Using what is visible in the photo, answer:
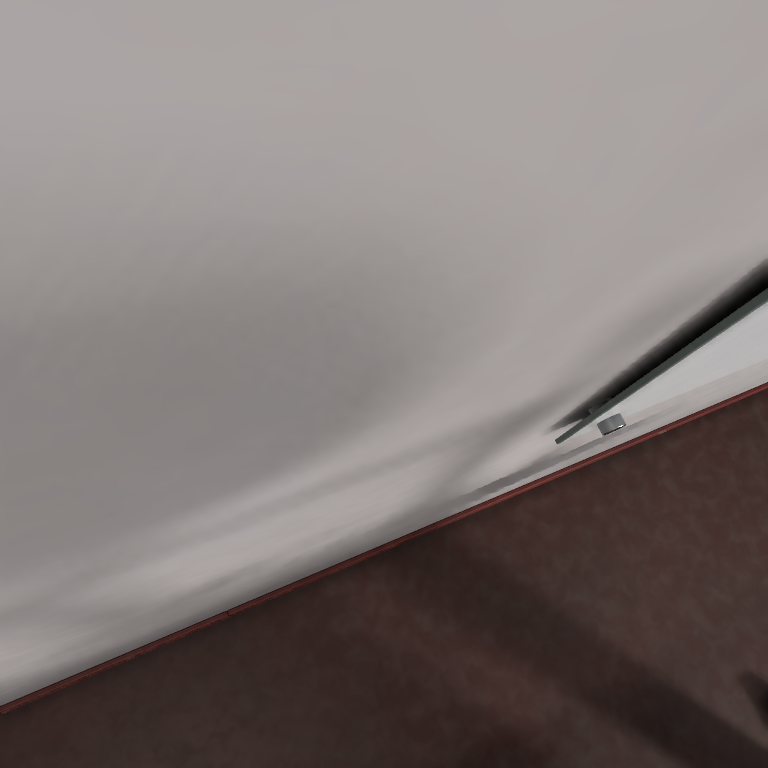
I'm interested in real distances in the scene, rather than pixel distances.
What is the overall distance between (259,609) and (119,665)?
31.5cm

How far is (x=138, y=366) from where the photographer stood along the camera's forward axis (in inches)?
6.27

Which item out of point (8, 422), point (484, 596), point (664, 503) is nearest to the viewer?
point (8, 422)

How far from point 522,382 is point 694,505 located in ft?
4.76

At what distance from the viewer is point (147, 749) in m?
1.20

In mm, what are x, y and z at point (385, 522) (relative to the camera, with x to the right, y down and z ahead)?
(2, 212, 867)

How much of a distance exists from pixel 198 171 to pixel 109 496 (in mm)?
190

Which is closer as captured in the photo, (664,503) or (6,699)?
(6,699)

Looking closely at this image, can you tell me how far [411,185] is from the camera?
134 mm

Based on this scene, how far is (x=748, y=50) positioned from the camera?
139mm

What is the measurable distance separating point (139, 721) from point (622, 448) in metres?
1.32

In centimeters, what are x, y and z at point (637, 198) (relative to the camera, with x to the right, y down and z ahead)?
(8.5, -6.2, 19.0)

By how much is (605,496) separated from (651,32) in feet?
5.13

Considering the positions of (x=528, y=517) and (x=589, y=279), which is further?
(x=528, y=517)

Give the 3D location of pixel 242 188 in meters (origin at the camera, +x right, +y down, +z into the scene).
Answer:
(-0.028, -0.039, 0.113)

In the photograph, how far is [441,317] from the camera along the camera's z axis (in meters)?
0.21

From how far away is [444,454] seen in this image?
509 mm

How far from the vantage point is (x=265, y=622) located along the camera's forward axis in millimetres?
1317

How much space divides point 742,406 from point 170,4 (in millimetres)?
1963

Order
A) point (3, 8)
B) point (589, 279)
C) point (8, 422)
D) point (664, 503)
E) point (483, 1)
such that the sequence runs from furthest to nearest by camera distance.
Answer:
point (664, 503)
point (589, 279)
point (8, 422)
point (483, 1)
point (3, 8)

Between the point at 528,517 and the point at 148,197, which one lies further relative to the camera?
the point at 528,517

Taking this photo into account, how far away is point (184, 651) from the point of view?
1274 millimetres

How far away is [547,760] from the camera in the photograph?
1.28 metres
